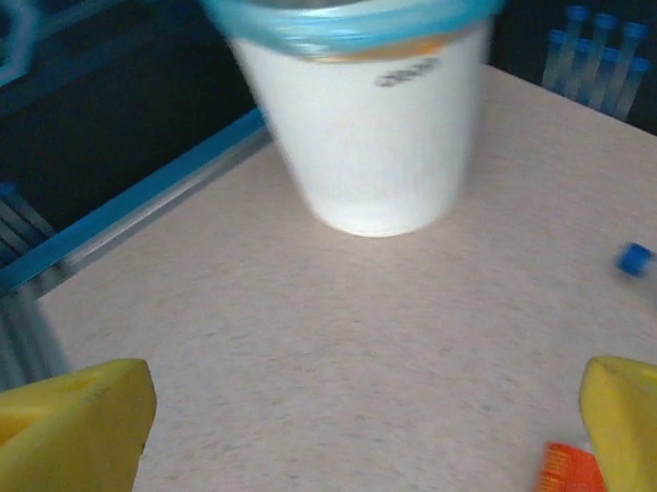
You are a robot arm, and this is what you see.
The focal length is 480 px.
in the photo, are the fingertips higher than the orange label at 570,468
Yes.

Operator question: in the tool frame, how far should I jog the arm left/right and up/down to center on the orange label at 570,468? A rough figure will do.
0.15 meters right, 0.24 meters down.

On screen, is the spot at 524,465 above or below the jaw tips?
Below.

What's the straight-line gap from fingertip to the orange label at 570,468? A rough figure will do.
0.32 meters.

